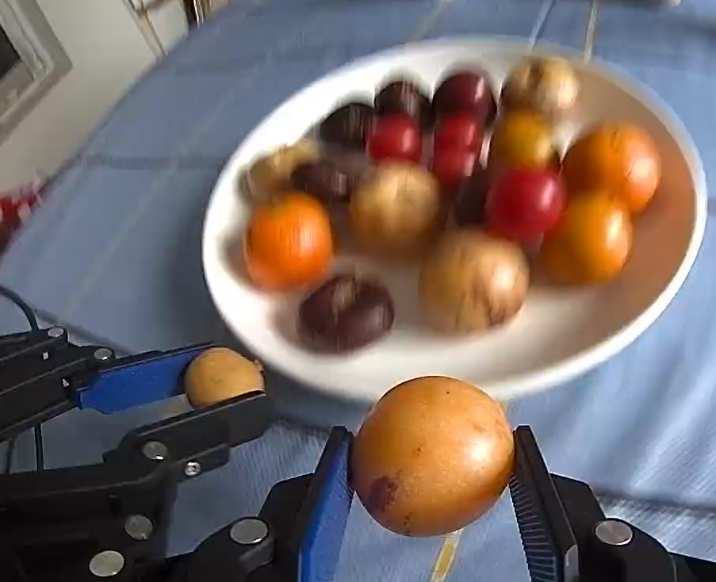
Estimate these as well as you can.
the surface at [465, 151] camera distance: 0.235 meters
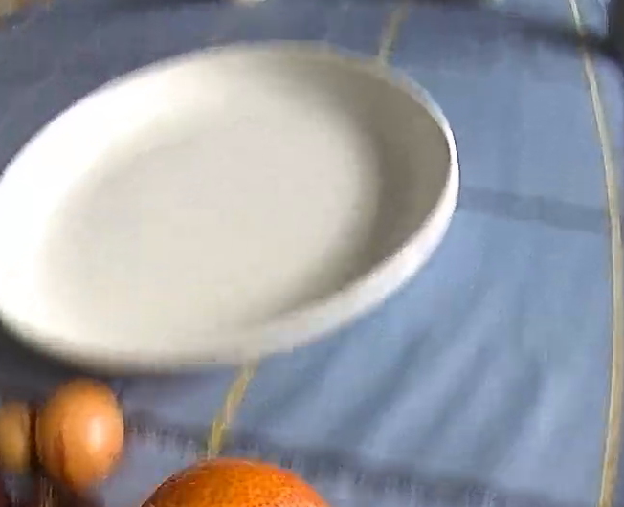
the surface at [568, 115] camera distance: 0.361 meters
